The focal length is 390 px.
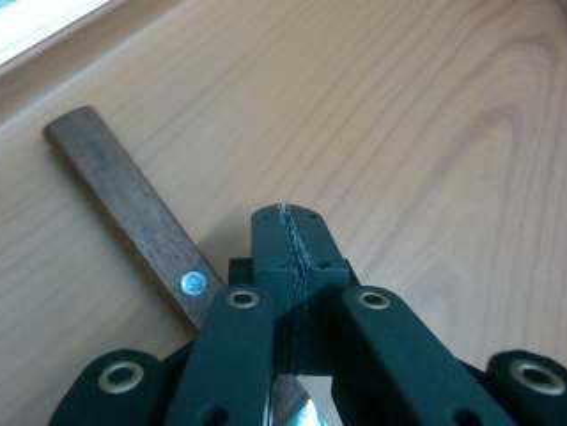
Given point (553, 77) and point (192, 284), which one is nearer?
point (192, 284)

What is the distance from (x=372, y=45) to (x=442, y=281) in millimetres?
108

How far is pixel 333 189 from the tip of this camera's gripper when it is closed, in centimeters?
3.2

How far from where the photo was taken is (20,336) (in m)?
0.09

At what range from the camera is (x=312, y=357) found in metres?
0.08

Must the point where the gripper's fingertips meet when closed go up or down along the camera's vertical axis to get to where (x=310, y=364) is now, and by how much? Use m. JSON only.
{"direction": "down", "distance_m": 0.024}

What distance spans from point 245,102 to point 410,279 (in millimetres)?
84

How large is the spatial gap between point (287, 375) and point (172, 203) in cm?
6.0

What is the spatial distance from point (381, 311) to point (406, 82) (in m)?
0.13

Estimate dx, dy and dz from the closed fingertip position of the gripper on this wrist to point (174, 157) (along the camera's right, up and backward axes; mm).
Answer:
(-35, 26, -7)

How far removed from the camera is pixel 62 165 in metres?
0.11

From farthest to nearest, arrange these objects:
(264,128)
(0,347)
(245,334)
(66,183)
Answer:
(264,128) → (66,183) → (0,347) → (245,334)

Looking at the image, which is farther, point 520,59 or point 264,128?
point 520,59

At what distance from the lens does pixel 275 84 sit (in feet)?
0.48

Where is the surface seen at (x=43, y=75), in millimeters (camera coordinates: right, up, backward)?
(-75, 43, -113)

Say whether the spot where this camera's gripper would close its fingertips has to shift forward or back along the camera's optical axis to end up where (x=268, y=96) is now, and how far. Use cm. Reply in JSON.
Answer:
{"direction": "forward", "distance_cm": 3.0}

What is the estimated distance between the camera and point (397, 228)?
0.14 m

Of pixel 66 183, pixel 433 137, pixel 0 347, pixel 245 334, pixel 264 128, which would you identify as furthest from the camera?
pixel 433 137

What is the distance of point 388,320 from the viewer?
0.07 m

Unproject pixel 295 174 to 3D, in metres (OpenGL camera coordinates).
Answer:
(0.004, 0.013, -0.133)

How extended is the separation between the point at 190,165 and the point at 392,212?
72 millimetres

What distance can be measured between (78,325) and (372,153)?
0.373 ft

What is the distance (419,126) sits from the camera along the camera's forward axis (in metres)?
0.16

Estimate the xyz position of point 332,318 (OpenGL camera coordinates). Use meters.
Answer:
(0.010, -0.021, -0.078)

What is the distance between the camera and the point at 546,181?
17.2 cm

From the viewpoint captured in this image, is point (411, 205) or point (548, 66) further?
point (548, 66)

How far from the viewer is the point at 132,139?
0.390ft
